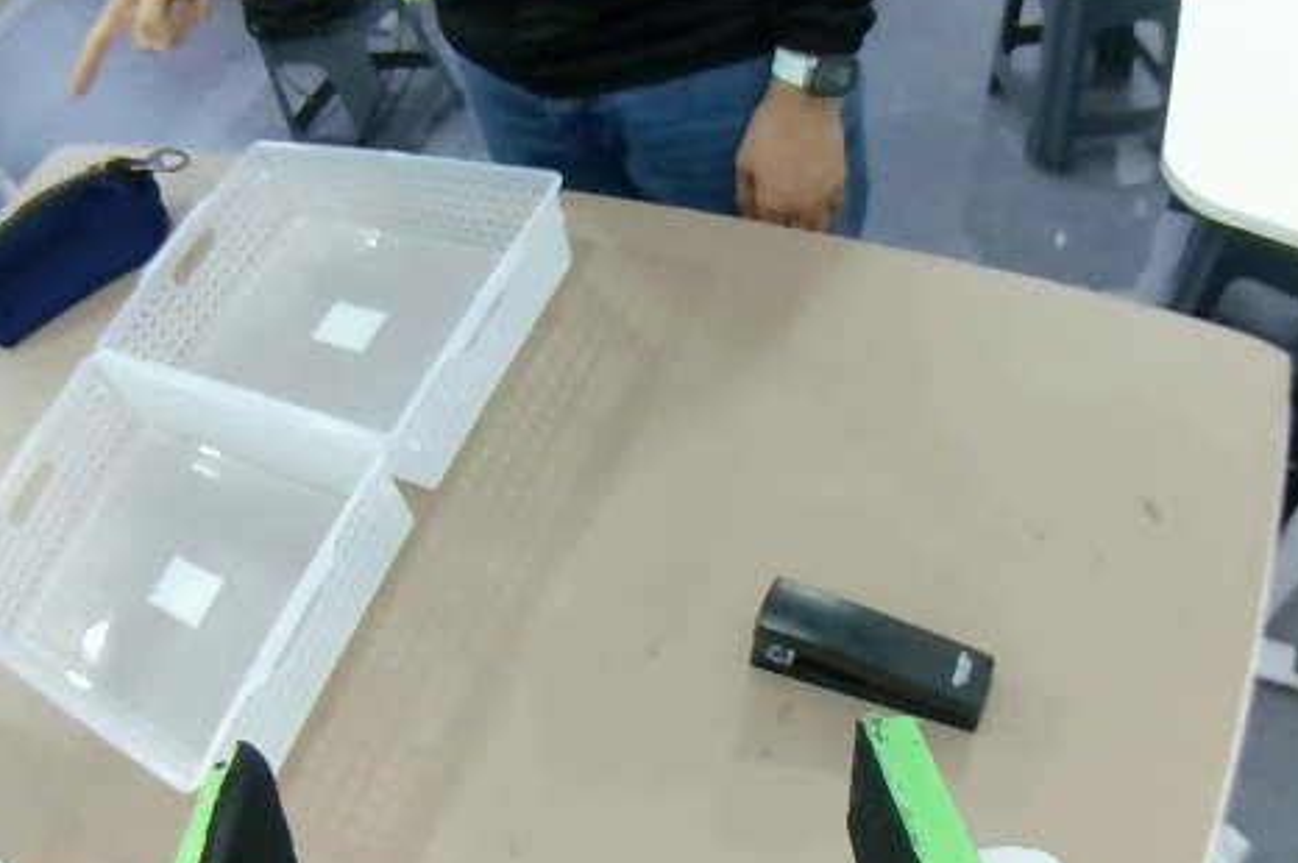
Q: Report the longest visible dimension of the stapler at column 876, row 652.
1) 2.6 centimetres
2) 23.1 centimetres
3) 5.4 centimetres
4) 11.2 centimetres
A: 4
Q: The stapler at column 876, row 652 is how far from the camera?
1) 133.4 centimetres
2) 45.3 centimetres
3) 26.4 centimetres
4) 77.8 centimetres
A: 2
